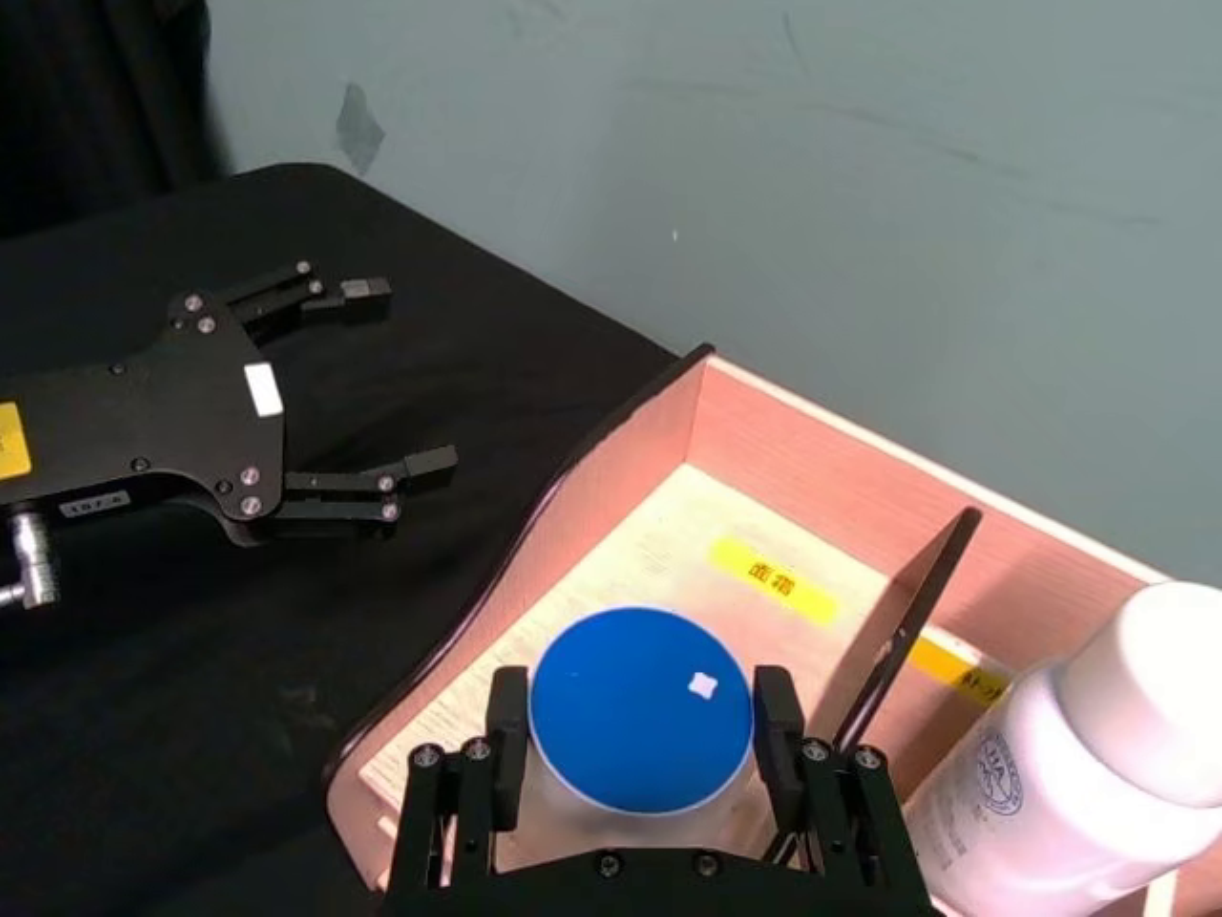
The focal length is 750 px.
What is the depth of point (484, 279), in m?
0.568
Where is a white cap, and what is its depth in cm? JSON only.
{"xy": [1158, 692], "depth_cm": 13.1}
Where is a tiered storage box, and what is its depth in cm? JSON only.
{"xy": [802, 461], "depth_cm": 27.7}
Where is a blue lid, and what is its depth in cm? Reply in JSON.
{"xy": [640, 713], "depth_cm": 15.7}
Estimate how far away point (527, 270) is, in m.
0.589
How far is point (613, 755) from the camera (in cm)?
15.2
